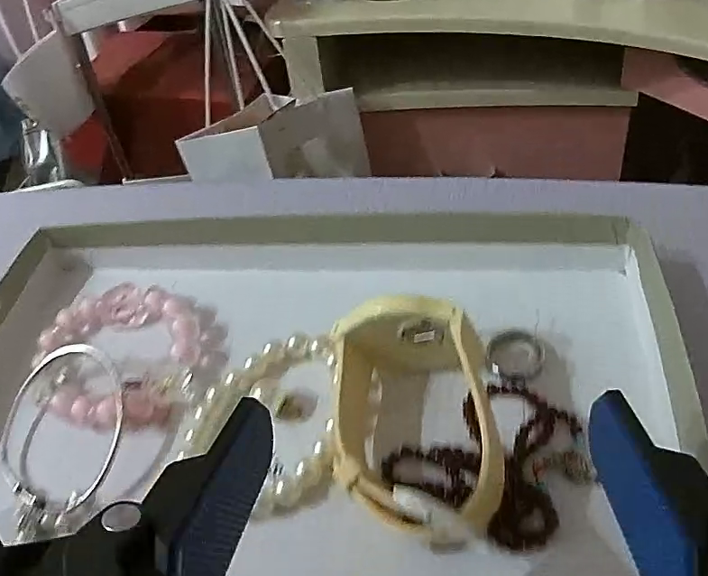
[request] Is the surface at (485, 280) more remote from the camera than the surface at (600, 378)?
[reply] Yes.
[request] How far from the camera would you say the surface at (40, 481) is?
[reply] ~7.5 inches.
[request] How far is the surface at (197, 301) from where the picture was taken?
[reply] ~9.6 inches.
